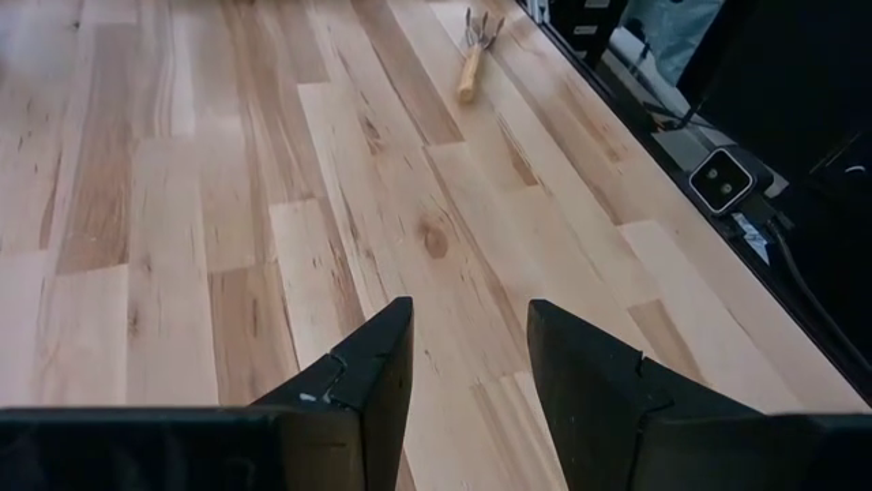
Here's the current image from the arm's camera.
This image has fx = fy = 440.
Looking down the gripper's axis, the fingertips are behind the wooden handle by 398 mm.
